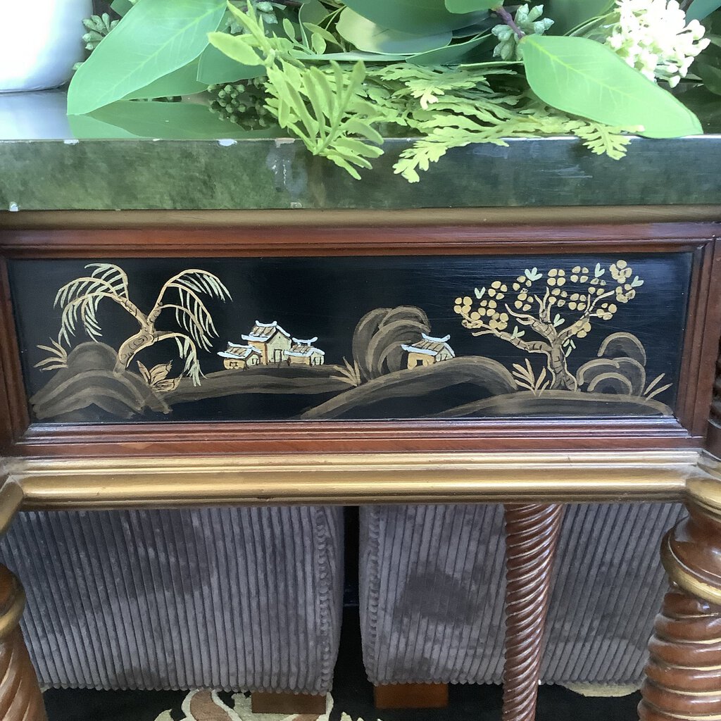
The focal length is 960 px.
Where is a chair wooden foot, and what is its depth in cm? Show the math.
Pixel: (287, 703)
Edge pixels: (250, 701), (325, 705)
Apparent size = sqrt((325 - 250)**2 + (705 - 701)**2) = 75 px
Real size ~ 7.2 cm
Depth = focal length * real size / apparent size = 960 * 7.2 / 75 = 92.2 cm
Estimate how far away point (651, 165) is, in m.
0.46
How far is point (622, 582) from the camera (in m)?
0.83
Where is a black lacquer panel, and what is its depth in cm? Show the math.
Pixel: (353, 339)
Edge pixels: (20, 339), (681, 334)
Apparent size = sqrt((681 - 20)**2 + (339 - 334)**2) = 661 px
Real size ~ 34.6 cm
Depth = focal length * real size / apparent size = 960 * 34.6 / 661 = 50.3 cm
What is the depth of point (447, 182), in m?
0.46
